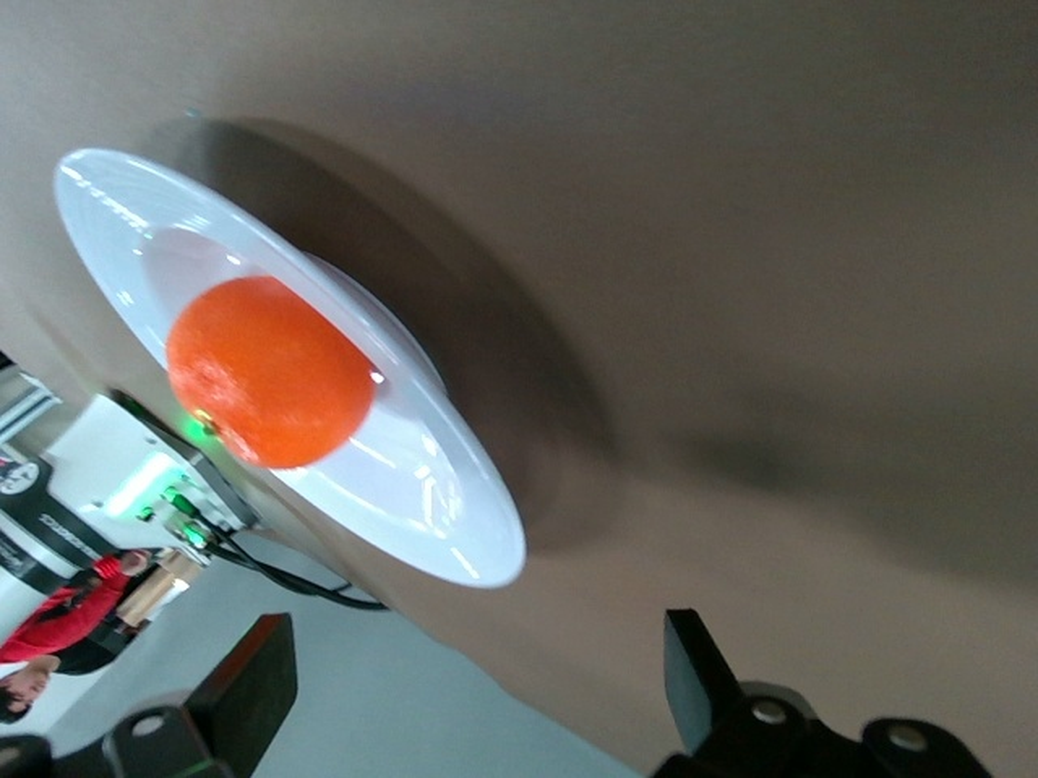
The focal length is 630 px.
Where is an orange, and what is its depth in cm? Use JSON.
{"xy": [268, 373], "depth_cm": 20.4}
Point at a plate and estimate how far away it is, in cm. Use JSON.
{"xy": [412, 485], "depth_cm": 27.3}
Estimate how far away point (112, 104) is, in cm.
23.0
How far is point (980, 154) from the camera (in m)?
0.092
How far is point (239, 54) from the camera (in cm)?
17.0
